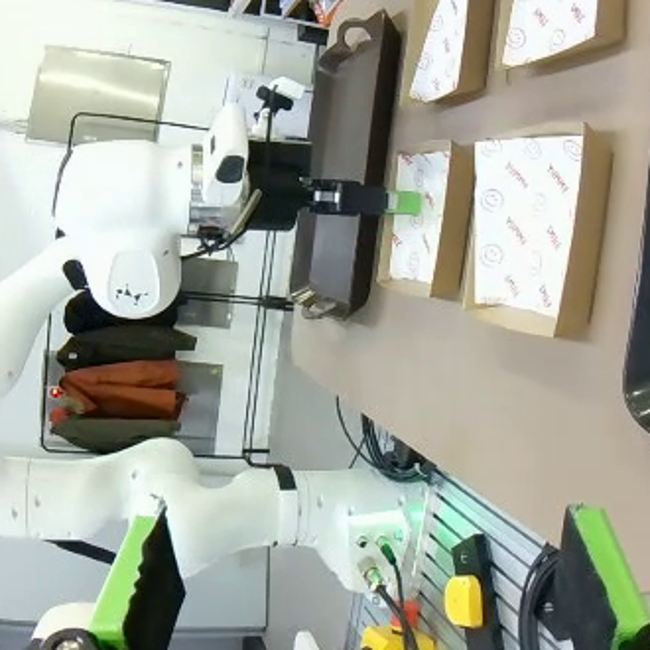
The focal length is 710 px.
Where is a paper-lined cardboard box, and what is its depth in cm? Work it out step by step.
Pixel: (420, 247)
Opposite edges: (417, 294), (435, 143)
Span in pixels = √((435 − 417)² + (294 − 143)²) = 152 px
Physical span ≈ 14.6 cm
Depth = focal length × physical span ÷ span in pixels = 710 × 14.6 ÷ 152 = 68.2 cm
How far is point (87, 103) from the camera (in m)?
3.945
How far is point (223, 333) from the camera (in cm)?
438.2
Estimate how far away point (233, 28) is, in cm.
416.7
